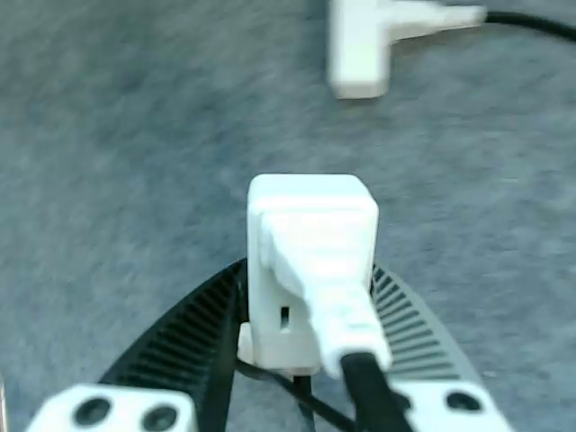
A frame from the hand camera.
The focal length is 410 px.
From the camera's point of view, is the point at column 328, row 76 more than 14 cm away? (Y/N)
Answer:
Y.
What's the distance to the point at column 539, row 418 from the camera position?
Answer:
19.3 cm.
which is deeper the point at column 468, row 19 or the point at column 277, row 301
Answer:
The point at column 468, row 19.
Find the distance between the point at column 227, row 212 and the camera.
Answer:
27.5 cm.
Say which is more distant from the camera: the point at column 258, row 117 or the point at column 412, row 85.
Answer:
The point at column 258, row 117.
